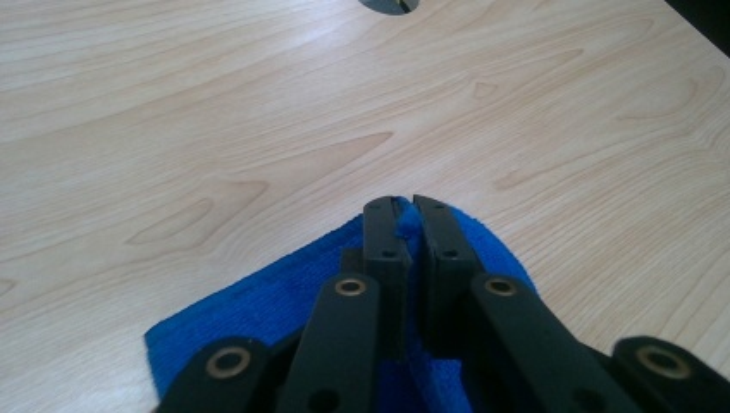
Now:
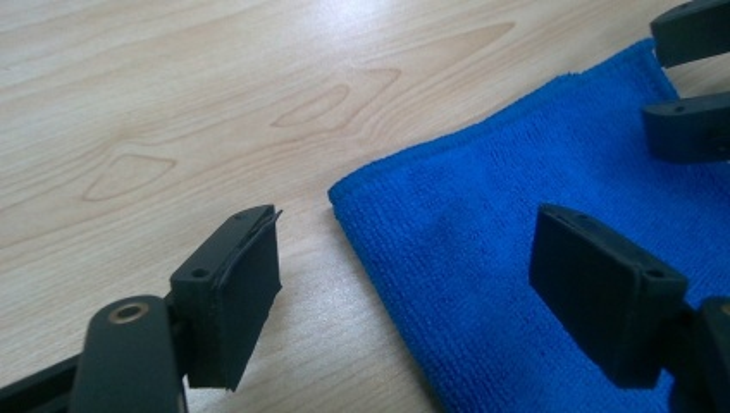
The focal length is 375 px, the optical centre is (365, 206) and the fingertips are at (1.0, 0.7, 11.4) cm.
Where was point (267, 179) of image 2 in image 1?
[111, 302]
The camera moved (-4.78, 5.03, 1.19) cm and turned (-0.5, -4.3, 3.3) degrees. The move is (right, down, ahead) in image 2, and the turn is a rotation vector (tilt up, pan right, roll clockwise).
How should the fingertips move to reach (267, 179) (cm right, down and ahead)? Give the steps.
In image 1: (111, 302)
Lens distortion: small
Corrected for the turn = (111, 302) rotated by (0.5, 4.3, -3.3) degrees = (156, 307)
Disparity in y = 307 - 179 = 128 px
Pixels from centre = 307 - 206 = 101 px
Depth = (focal length × move down - pixels from centre × move ahead) / disparity = (375 × 5.03 - 101 × 1.19) / 128 = (1886.25 - 120.19) / 128 = 1766.06 / 128 = 13.8 cm
Right of the camera = (x - centre x) × depth / focal length = (267 - 365) × 13.8 / 375 = -3.6 cm
Down from the camera = (y - centre y) × depth / focal length = (179 - 206) × 13.8 / 375 = -1.0 cm
Offset = (right, down, depth) - fingertips = (-3.6, -1.0, 13.8) - (1.0, 0.7, 11.4) = (-4.6, -1.7, 2.4) cm
Between the fingers? no
